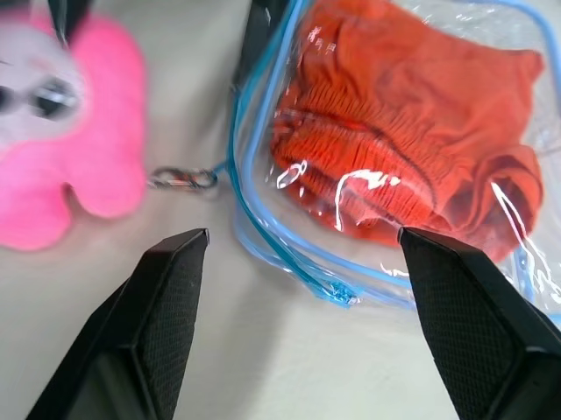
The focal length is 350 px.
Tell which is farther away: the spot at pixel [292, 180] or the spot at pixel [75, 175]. the spot at pixel [292, 180]
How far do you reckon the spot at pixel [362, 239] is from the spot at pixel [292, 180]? 4.8 centimetres
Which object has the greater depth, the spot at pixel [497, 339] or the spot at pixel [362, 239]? the spot at pixel [362, 239]
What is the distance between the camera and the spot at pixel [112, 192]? 15.6 centimetres
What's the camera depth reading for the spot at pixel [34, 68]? 12.5 centimetres
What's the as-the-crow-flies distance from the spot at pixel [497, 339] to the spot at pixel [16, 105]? 16.1 centimetres
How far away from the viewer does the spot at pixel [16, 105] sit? 12.5 centimetres
